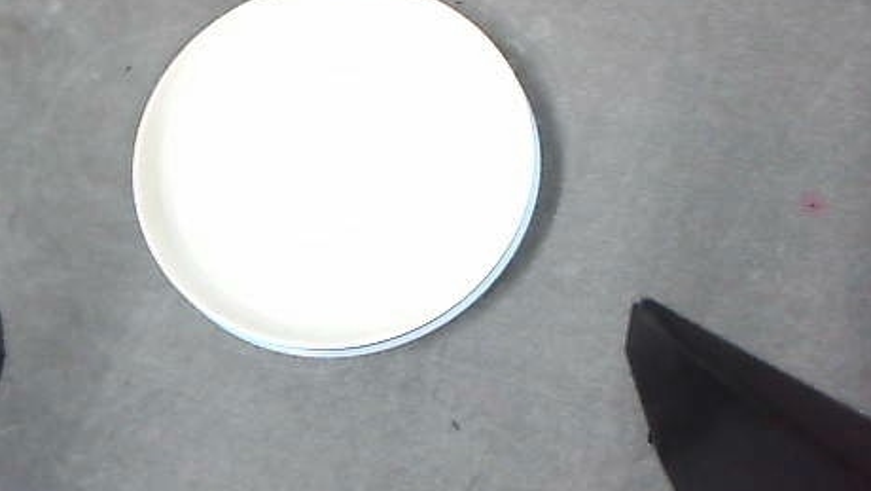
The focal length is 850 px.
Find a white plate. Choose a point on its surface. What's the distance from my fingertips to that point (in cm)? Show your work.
Where the fingertips would meet: at (321, 329), depth: about 12.3 cm
White plate: at (336, 163), depth: about 45.4 cm
Forward = object depth - fingertip depth = 45.4 - 12.3 = 33.1 cm
Right of the fingertips: about 1.1 cm
Down from the fingertips: about -0.9 cm
Distance = sqrt(forward^2 + right^2 + down^2) = sqrt(33.1^2 + 1.1^2 + (-0.9)^2) = 33.1 cm
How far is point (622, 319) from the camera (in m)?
0.390
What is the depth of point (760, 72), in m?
0.434
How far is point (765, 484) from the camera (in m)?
0.090
